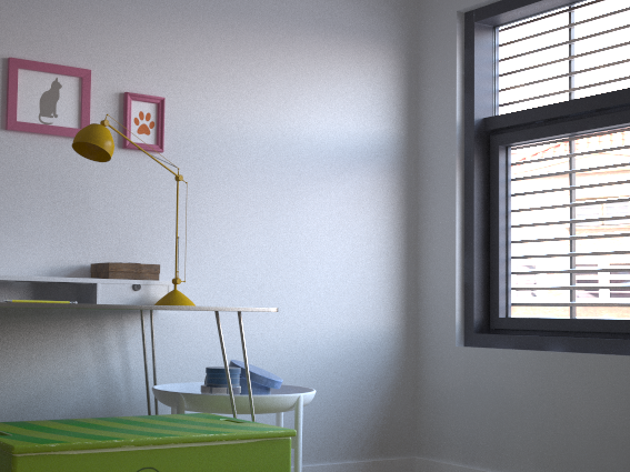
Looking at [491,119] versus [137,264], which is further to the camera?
[491,119]

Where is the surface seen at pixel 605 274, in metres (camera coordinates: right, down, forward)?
(1.16, 0.16, 4.10)

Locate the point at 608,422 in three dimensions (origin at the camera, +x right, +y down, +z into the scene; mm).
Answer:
(1102, 707, 3842)

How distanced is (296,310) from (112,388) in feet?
3.03

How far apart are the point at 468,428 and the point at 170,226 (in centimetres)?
160

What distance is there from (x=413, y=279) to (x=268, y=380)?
1360mm

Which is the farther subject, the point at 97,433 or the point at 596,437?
the point at 596,437

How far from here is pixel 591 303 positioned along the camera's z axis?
414cm

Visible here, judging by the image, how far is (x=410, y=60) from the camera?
477 cm

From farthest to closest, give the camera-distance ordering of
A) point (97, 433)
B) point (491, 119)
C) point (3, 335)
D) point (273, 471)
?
point (491, 119) > point (3, 335) > point (273, 471) > point (97, 433)

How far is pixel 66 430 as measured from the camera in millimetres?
2530

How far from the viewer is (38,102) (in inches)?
142

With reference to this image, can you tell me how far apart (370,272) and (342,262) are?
17 cm

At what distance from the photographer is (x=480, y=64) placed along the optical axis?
459 centimetres

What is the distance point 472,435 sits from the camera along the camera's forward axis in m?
4.38

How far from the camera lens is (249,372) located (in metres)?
3.53

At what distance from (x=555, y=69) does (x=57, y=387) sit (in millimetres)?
2483

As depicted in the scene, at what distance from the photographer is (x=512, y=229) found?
14.8ft

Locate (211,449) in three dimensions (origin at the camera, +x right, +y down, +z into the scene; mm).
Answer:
(-269, 556, 2543)

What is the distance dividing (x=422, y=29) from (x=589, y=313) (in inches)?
61.8

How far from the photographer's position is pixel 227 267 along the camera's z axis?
161 inches

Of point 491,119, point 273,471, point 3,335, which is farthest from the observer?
point 491,119

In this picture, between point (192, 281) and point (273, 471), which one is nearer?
point (273, 471)
